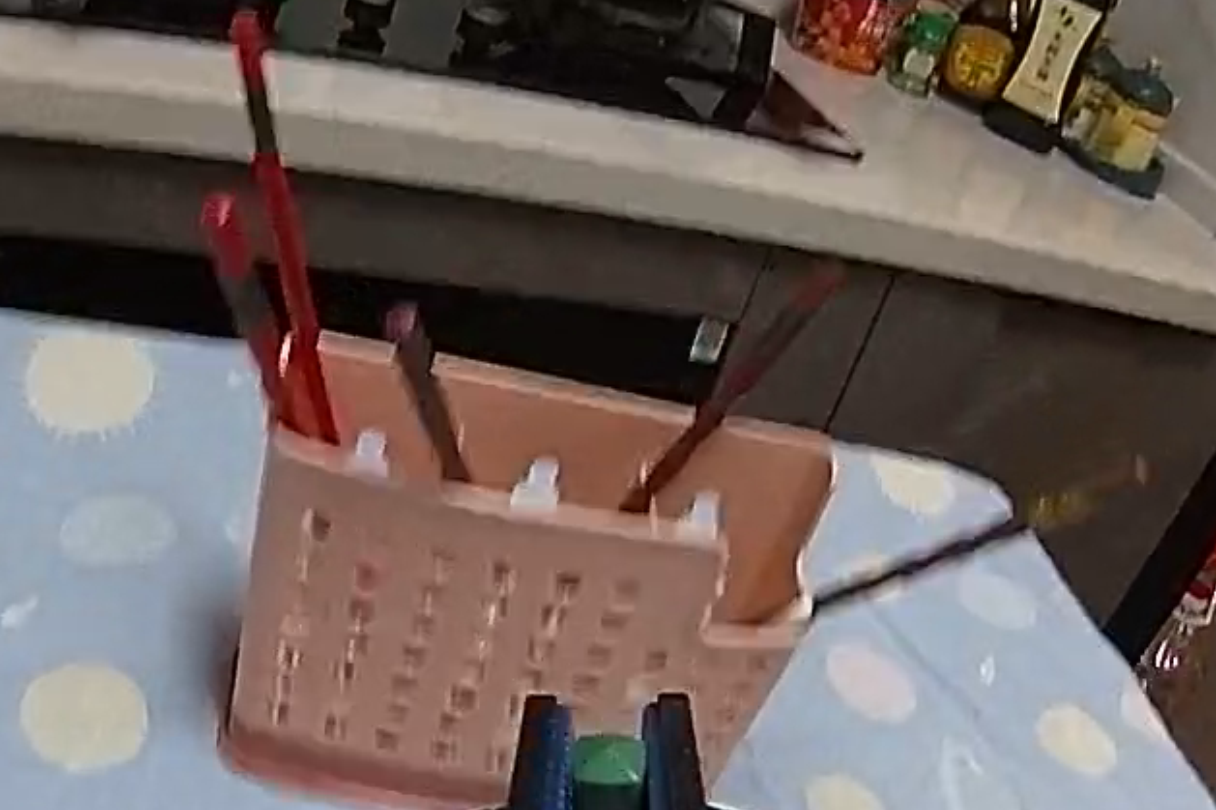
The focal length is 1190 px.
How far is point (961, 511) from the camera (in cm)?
67.5
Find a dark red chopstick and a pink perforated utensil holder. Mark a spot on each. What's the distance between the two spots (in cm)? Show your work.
Dark red chopstick: pixel (242, 31), depth ~ 31.1 cm
Pink perforated utensil holder: pixel (405, 615), depth ~ 35.3 cm
Gap in the image plane ~ 17.3 cm
Depth gap = 35.3 - 31.1 = 4.2 cm
Total distance = sqrt(gap in the image plane**2 + depth gap**2) = sqrt(17.3**2 + 4.2**2) = 17.8 cm
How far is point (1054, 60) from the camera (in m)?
1.199
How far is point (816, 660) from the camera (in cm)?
53.5
